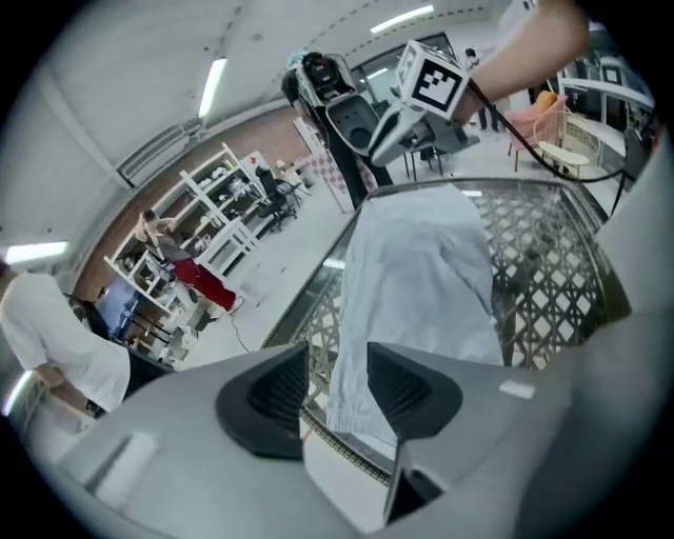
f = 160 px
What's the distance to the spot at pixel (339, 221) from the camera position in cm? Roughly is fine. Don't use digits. two hundred twelve centimetres
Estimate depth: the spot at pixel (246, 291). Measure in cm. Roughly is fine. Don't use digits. two hundred five centimetres
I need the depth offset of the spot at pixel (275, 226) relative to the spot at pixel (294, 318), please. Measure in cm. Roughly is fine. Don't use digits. three hundred centimetres
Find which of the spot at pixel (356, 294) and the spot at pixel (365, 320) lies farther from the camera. the spot at pixel (356, 294)
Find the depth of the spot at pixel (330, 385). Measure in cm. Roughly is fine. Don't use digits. twenty-one centimetres
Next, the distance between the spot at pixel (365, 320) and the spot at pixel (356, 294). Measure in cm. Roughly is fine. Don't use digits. six centimetres
